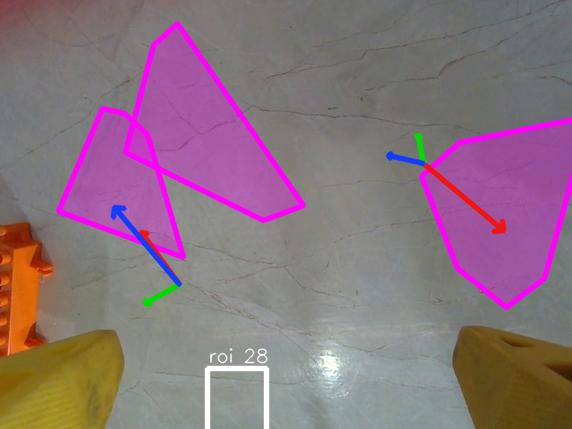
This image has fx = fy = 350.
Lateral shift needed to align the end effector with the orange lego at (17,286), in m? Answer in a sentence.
The TCP must translate sideways to align with the orange lego at (17,286), by 0.187 metres to the left.
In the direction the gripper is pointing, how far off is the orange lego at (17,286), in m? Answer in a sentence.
Depth-wise, along the approach, the orange lego at (17,286) lies in front of the fingers by 0.127 metres.
